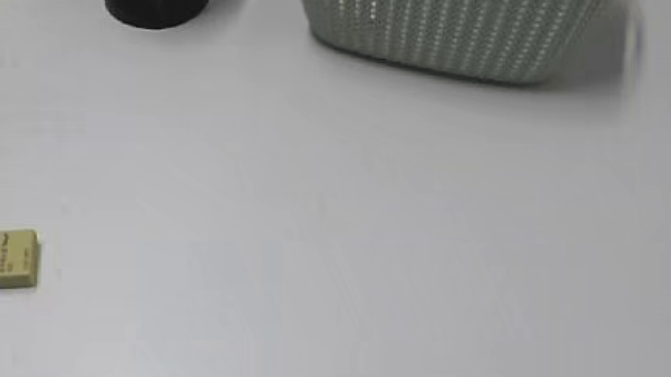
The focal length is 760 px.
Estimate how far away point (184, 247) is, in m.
0.409
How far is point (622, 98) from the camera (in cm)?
47.1
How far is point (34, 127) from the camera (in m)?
0.464
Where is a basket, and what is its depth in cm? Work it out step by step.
Location: (487, 16)
Edges: (309, 18), (589, 18)
Size in pixels = 589 - 309 = 280 px
Actual size ≈ 16.5 cm
Depth = focal length × actual size / size in pixels = 760 × 16.5 / 280 = 44.8 cm
